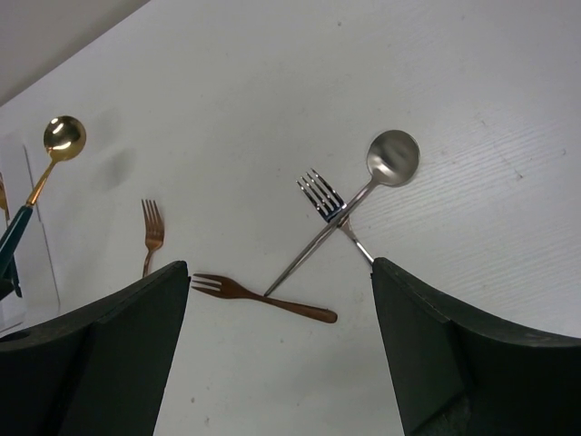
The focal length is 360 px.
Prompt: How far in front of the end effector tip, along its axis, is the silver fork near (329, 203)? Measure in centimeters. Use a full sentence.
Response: Along the gripper's pointing direction, the silver fork near (329, 203) lies ahead of the fingertips by 16.3 centimeters.

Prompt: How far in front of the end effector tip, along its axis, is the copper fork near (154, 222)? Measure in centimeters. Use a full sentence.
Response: Along the gripper's pointing direction, the copper fork near (154, 222) lies ahead of the fingertips by 19.3 centimeters.

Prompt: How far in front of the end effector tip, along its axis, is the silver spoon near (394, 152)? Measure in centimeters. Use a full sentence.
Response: Along the gripper's pointing direction, the silver spoon near (394, 152) lies ahead of the fingertips by 17.2 centimeters.

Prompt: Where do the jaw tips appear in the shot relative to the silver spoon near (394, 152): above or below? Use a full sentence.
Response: The jaw tips appear below the silver spoon near (394, 152) in the shot.

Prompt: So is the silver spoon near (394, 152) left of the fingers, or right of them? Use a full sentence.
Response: Horizontally, the silver spoon near (394, 152) is offset from the gripper to the right.

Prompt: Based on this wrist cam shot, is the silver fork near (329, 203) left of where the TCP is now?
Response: Nope.

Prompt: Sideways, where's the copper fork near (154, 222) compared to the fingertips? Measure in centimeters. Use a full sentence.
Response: To line the gripper up with the copper fork near (154, 222), it needs to move 15.8 centimeters to the left.

